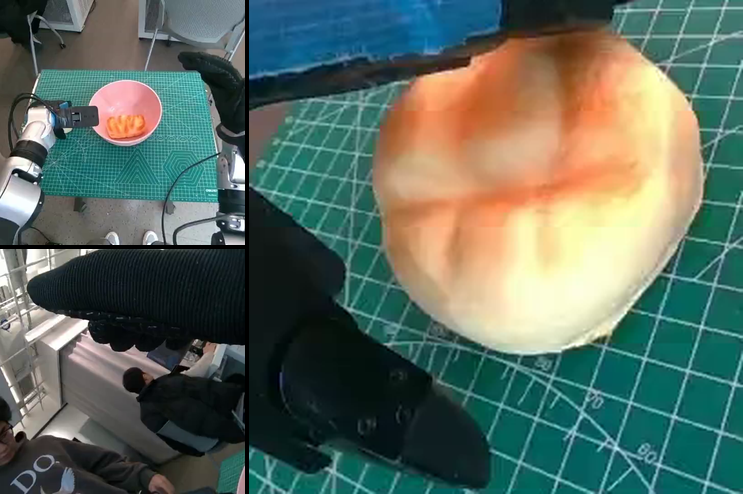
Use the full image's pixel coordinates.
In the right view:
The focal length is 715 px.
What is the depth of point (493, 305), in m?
0.14
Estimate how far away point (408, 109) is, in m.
0.16
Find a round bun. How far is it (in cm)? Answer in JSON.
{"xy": [538, 191], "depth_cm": 14.0}
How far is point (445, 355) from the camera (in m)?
0.18
